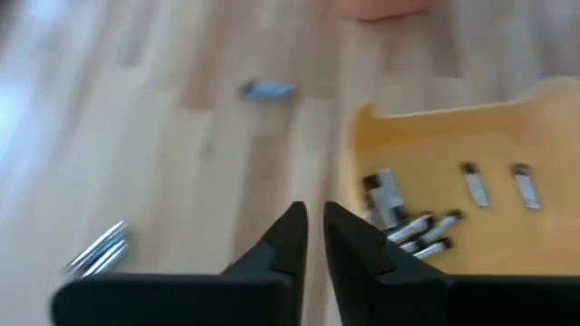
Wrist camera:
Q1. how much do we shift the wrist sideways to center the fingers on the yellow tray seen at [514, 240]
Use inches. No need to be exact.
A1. Right 8 inches

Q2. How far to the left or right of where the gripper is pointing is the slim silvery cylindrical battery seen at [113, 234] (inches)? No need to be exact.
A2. Left 7 inches

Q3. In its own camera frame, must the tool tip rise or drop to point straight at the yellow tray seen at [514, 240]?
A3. Down

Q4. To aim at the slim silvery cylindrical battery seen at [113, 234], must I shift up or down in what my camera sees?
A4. Down

